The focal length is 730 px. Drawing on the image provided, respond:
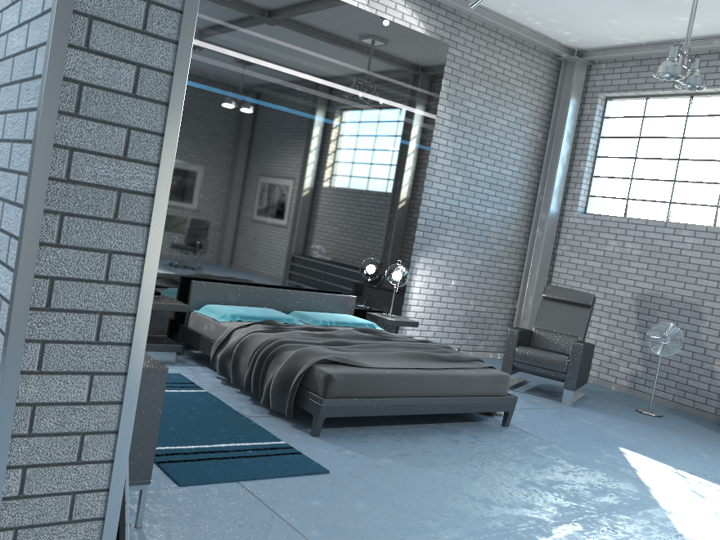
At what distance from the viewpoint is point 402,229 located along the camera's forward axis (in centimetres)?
791

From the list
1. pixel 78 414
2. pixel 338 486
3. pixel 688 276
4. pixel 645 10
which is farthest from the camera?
pixel 688 276

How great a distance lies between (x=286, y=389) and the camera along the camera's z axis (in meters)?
4.89

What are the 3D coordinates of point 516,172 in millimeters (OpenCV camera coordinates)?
(1960, -1224, 9094)

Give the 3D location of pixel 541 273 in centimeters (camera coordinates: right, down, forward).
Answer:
(229, 5, 918)

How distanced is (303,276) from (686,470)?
3773 millimetres

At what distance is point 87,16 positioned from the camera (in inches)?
61.4

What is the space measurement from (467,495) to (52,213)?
123 inches

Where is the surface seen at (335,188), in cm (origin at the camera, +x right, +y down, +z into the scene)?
(-24, -82, 730)

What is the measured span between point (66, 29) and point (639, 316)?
7872 millimetres

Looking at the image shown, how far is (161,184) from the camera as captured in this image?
1.71 metres

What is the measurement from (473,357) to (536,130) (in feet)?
14.1

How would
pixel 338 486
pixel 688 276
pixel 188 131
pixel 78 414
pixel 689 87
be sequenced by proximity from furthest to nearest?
1. pixel 688 276
2. pixel 689 87
3. pixel 188 131
4. pixel 338 486
5. pixel 78 414

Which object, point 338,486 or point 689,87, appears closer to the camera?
point 338,486

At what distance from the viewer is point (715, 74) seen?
7.92 m

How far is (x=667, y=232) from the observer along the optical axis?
818 centimetres

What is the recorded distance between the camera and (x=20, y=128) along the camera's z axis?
1.69 m

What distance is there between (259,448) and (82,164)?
291 centimetres

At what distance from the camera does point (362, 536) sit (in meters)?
3.30

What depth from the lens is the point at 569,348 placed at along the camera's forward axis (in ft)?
25.0

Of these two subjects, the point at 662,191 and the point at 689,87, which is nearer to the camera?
the point at 689,87

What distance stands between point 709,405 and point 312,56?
17.7ft

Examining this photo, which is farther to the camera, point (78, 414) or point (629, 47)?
point (629, 47)
